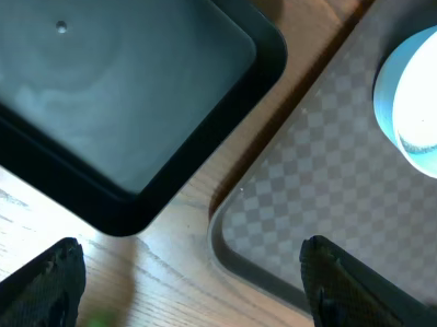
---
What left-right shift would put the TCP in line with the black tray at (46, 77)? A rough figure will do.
left 11 cm
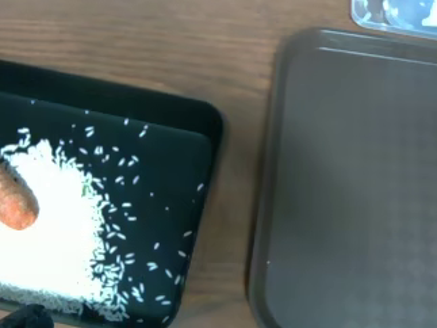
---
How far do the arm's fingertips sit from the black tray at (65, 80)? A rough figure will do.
about 33 cm
